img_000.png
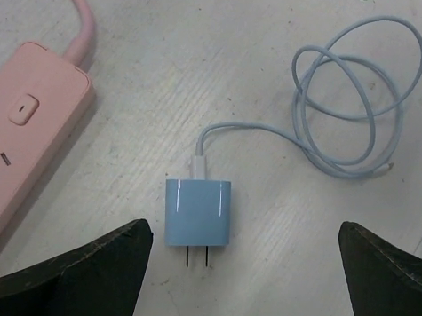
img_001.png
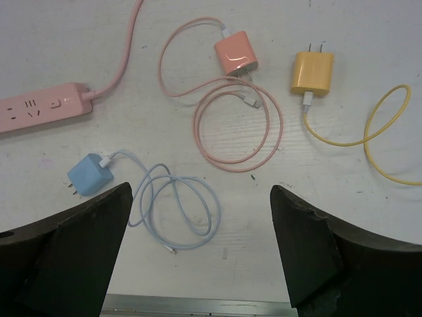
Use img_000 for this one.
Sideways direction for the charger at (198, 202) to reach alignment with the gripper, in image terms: right.
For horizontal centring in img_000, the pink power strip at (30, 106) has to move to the right.
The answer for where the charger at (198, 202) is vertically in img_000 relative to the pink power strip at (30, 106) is down.
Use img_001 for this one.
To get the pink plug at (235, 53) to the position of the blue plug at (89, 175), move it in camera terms 0.188m left, 0.146m down and 0.032m forward.
